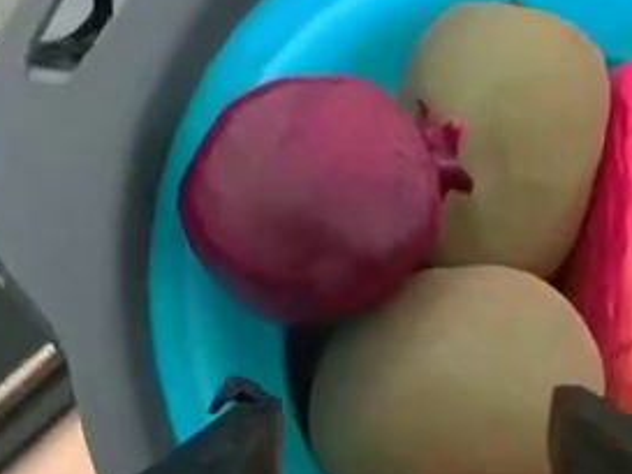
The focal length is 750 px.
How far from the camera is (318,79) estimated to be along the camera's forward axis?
0.13 metres

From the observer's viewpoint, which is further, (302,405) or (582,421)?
(302,405)

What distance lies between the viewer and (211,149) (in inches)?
5.22

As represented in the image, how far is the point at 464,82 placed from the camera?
0.511 feet

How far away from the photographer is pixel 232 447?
0.08m

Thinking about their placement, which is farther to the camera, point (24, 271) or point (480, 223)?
point (480, 223)

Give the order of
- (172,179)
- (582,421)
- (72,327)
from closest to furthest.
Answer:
(582,421) → (72,327) → (172,179)

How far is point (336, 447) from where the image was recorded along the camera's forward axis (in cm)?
13.2

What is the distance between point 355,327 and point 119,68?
62mm

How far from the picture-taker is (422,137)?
0.14m

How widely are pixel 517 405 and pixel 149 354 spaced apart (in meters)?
0.06

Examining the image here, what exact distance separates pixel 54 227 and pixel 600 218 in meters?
0.11

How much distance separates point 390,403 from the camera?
126 millimetres

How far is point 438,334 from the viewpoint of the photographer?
126 mm

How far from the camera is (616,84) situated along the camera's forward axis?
0.17m

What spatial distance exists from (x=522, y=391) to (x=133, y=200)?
0.07m

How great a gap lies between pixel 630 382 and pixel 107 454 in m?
0.10

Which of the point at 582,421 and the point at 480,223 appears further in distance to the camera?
the point at 480,223

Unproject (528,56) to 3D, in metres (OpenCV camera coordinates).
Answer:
(0.044, -0.037, 0.155)

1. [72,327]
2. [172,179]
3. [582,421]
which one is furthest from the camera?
[172,179]

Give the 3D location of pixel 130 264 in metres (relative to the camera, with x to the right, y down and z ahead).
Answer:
(-0.031, 0.005, 0.125)

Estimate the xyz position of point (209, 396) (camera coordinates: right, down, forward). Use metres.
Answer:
(-0.019, 0.029, 0.134)

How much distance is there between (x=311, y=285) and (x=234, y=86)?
0.05 metres
